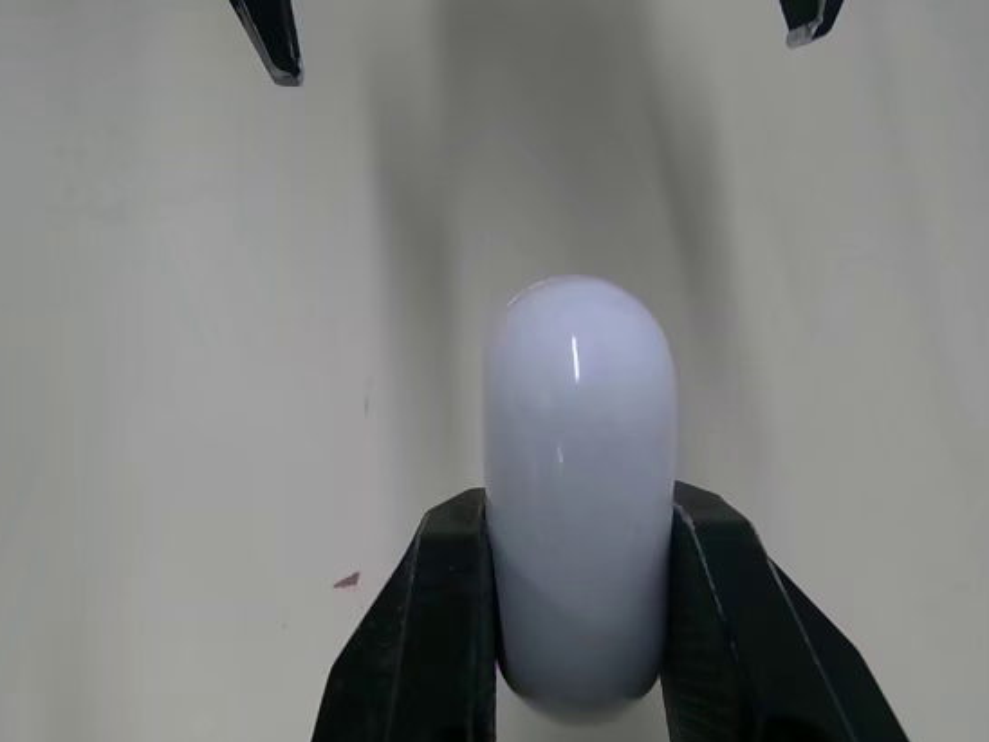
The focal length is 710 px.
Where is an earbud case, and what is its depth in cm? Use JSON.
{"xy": [580, 470], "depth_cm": 7.1}
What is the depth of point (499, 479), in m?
0.075
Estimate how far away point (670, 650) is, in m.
0.077
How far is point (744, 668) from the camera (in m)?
0.061
